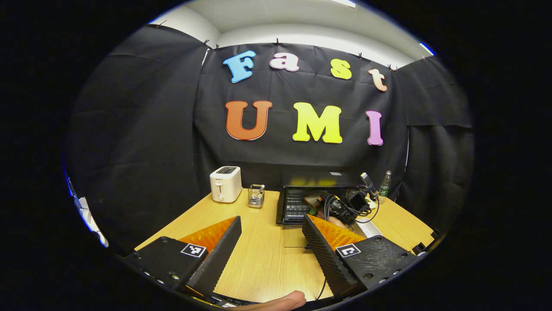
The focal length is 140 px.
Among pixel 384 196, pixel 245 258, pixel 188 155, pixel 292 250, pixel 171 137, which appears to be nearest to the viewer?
pixel 245 258

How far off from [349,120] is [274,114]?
0.519 m

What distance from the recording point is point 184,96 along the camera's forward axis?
65.5 centimetres

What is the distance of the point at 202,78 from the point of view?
735 mm

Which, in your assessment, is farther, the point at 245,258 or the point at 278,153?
the point at 278,153

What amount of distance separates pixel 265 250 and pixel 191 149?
0.785 metres

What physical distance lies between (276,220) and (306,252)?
0.594ft

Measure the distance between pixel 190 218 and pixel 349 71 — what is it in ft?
4.798

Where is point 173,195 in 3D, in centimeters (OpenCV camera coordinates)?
(-63.1, 26.4, 66.1)

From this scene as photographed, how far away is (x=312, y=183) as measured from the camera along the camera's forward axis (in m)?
0.449

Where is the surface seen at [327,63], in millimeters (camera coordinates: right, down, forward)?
(418, -839, 772)

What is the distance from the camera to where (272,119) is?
0.822 meters

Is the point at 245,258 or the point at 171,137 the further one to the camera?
the point at 171,137

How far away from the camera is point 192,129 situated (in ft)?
2.608

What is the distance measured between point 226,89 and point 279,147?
592mm

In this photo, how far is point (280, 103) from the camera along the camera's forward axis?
814 millimetres

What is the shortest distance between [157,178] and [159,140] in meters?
0.242

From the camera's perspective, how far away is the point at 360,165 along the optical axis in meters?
0.821

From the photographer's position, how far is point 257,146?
835mm

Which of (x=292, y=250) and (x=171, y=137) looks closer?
(x=292, y=250)

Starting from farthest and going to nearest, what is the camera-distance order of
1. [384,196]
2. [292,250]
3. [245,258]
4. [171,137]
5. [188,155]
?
[188,155], [171,137], [384,196], [292,250], [245,258]

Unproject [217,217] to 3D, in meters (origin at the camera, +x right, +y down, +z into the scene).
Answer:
(-0.224, 0.264, 0.462)

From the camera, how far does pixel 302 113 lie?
81.8 centimetres
